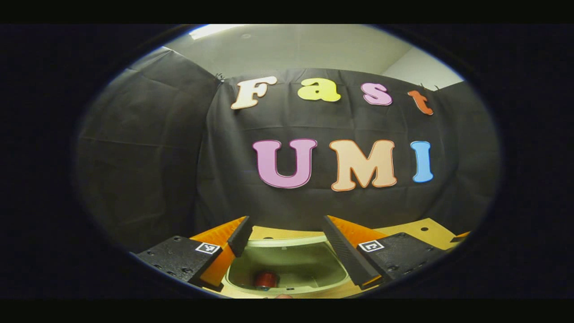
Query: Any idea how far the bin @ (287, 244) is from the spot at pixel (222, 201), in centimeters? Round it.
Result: Close to 80 centimeters.
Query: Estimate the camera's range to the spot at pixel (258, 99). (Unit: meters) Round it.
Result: About 0.76 meters from the camera.
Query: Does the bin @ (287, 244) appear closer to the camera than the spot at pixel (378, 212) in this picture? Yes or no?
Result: Yes
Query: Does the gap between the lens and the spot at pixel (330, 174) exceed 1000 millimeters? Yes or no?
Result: No
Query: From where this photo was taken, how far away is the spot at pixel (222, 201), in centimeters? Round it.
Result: Depth: 79 centimeters.
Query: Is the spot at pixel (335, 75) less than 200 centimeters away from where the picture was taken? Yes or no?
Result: Yes
